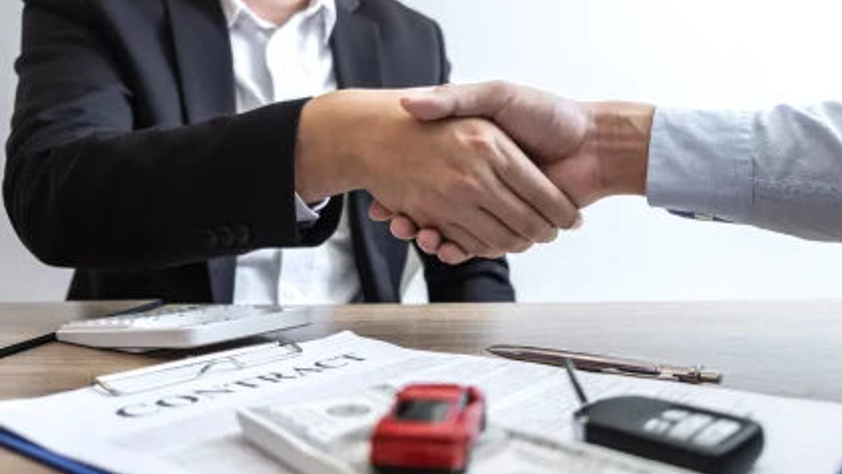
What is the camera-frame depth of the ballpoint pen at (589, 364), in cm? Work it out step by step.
Edges: (485, 349), (722, 378)
Actual size across the view ≈ 15.1 cm
Apparent size = √((722 − 485)² + (378 − 349)²) = 239 px
Focal length ≈ 790 px
Depth = focal length × actual size ÷ apparent size = 790 × 15.1 ÷ 239 = 49.9 cm
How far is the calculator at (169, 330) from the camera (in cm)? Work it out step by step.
Edges: (55, 335), (311, 319)
Actual size across the view ≈ 20.0 cm
Apparent size = √((311 − 55)² + (335 − 319)²) = 256 px
Depth = focal length × actual size ÷ apparent size = 790 × 20.0 ÷ 256 = 61.7 cm
